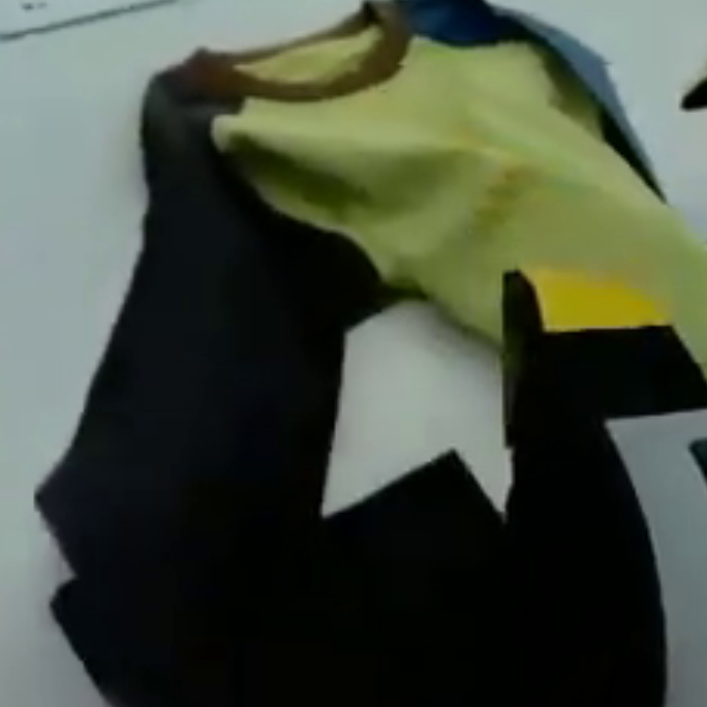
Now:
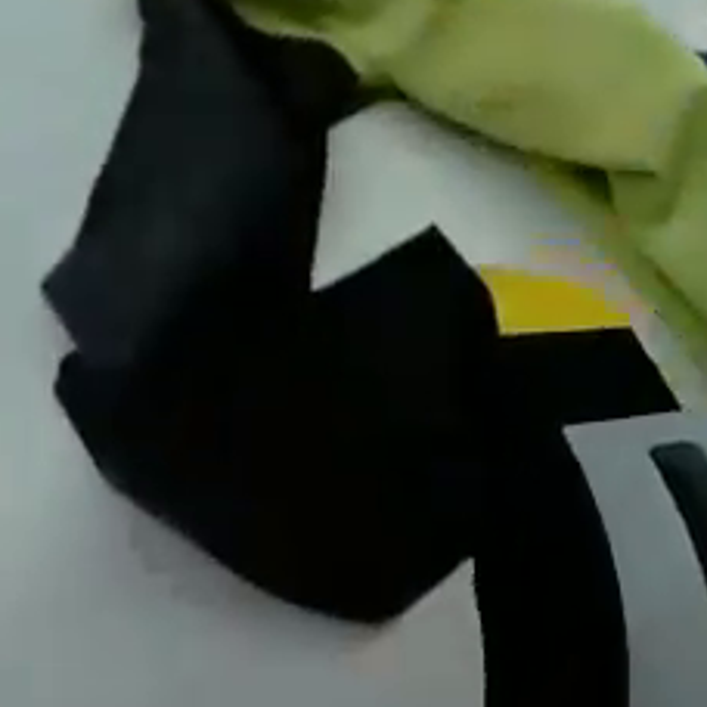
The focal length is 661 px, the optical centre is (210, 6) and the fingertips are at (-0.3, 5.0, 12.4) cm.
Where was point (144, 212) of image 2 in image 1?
[146, 415]
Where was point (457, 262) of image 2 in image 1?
[476, 493]
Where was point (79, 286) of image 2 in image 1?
[75, 499]
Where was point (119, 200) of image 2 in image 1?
[120, 398]
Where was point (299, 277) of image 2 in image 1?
[310, 505]
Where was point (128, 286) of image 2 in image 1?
[130, 501]
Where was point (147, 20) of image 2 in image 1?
[153, 184]
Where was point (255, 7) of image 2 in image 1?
[272, 185]
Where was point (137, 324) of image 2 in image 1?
[140, 557]
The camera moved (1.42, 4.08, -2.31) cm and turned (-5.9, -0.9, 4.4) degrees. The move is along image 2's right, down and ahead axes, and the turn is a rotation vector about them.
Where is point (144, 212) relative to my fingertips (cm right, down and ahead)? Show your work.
Match in image 1: (146, 415)
Lens distortion: too large to triangulate
Estimated depth ≈ 19.2 cm
Right of the camera ≈ -2.0 cm
Down from the camera ≈ 6.2 cm
From the fingertips = (right, down, depth) − fingertips = (-2.0, 6.2, 19.2) − (-0.3, 5.0, 12.4) = (-1.7, 1.2, 6.8) cm
Between the fingers? no
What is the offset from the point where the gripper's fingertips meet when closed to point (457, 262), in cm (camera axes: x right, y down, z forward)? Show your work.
Match in image 1: (476, 493)
Lens distortion: too large to triangulate
Estimated depth ≈ 17.6 cm
Right of the camera ≈ 7.4 cm
Down from the camera ≈ 7.6 cm
From the fingertips = (right, down, depth) − fingertips = (7.4, 7.6, 17.6) − (-0.3, 5.0, 12.4) = (7.7, 2.6, 5.2) cm
Between the fingers? no
